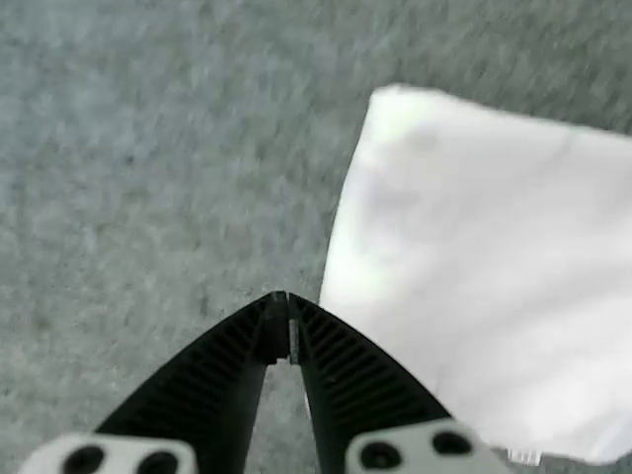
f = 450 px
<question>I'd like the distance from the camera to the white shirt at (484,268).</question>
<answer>18.7 centimeters.</answer>
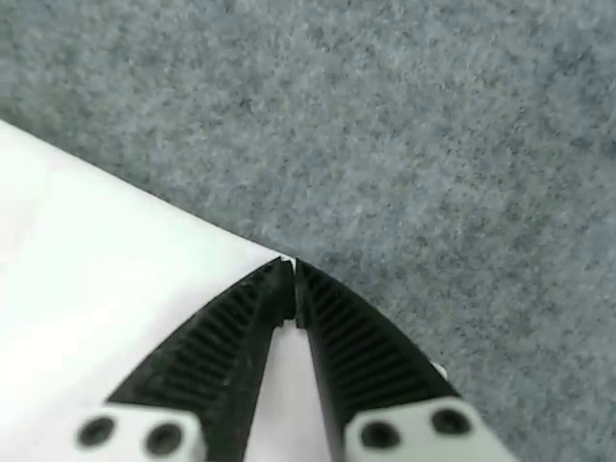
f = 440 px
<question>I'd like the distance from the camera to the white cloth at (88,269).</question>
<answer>11.8 centimeters.</answer>
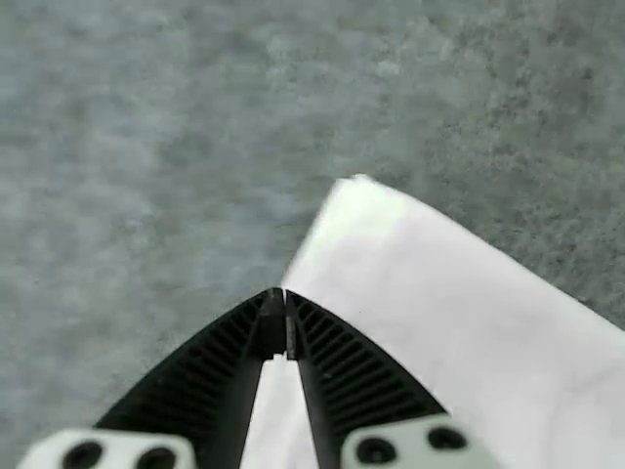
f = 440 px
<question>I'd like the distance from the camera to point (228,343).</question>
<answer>10.3 centimeters.</answer>
